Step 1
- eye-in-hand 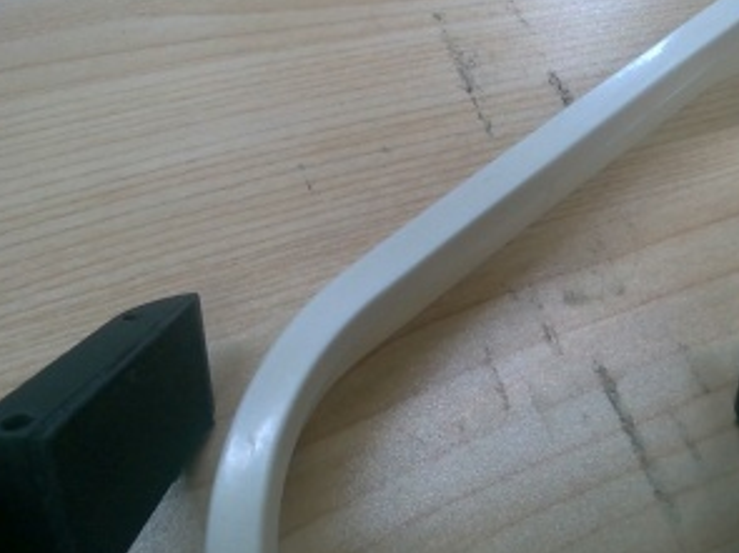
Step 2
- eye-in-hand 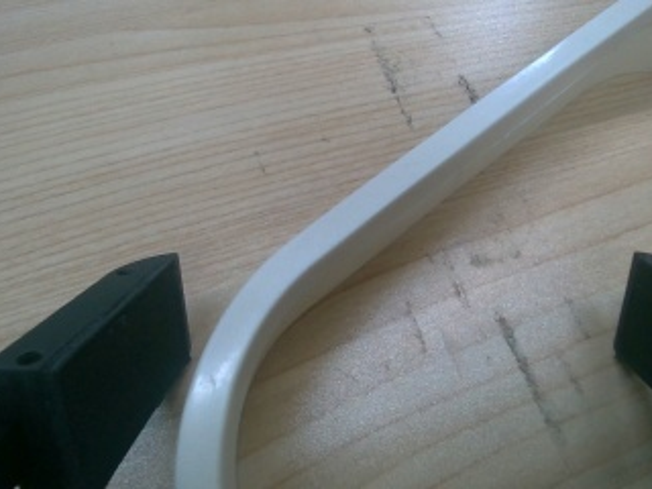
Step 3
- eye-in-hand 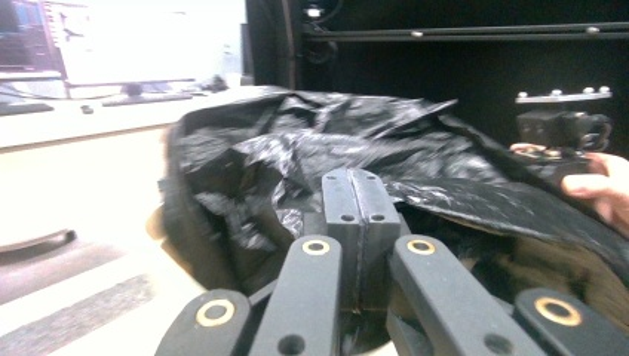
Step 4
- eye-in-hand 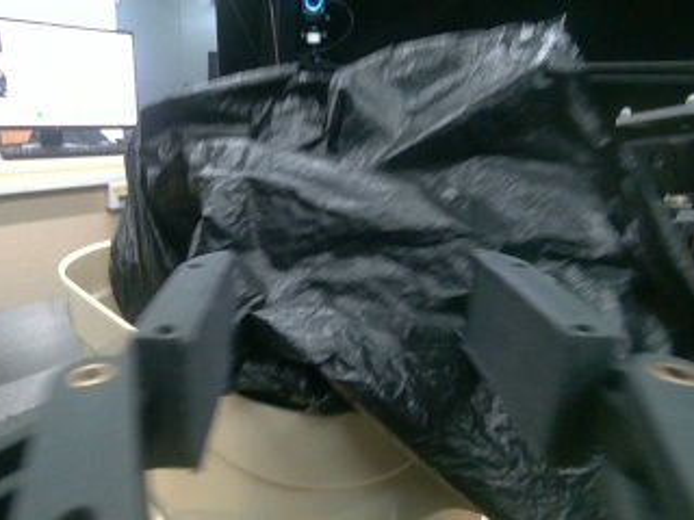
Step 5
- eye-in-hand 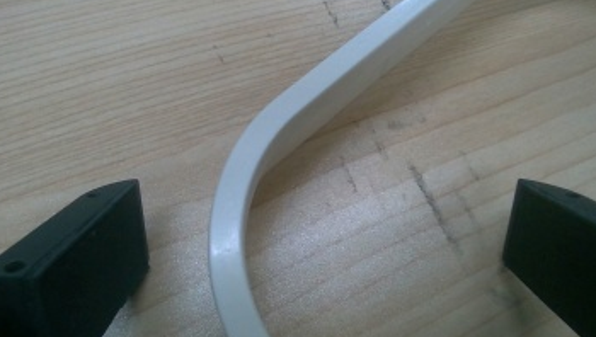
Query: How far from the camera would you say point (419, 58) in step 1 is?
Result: Approximately 13.6 cm
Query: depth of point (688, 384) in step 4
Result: Approximately 6.8 cm
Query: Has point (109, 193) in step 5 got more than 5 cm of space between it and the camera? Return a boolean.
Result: True
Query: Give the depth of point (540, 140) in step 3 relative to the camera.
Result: Approximately 29.7 cm
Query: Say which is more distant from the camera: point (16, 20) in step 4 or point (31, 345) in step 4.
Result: Point (31, 345) in step 4
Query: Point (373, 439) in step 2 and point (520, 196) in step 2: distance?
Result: Approximately 7.0 cm
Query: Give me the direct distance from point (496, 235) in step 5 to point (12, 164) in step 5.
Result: Approximately 14.0 cm
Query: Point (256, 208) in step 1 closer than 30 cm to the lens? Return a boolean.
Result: True
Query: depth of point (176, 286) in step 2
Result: Approximately 8.4 cm
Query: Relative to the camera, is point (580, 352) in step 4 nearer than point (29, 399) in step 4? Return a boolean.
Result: True
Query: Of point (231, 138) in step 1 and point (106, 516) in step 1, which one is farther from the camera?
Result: Point (231, 138) in step 1
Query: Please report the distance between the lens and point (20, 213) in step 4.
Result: Approximately 128.4 cm
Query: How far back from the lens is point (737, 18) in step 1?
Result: Approximately 9.4 cm
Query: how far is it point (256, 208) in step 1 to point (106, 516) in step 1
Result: Approximately 6.9 cm
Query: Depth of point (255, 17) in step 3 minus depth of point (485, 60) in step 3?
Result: Approximately 32.8 cm
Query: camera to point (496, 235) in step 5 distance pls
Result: Approximately 10.4 cm
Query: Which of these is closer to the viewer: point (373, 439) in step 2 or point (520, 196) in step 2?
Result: Point (373, 439) in step 2
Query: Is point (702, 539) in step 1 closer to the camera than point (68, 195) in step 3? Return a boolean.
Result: True
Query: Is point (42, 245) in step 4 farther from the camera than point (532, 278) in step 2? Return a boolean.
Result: True
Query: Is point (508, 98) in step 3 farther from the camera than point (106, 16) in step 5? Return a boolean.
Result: True
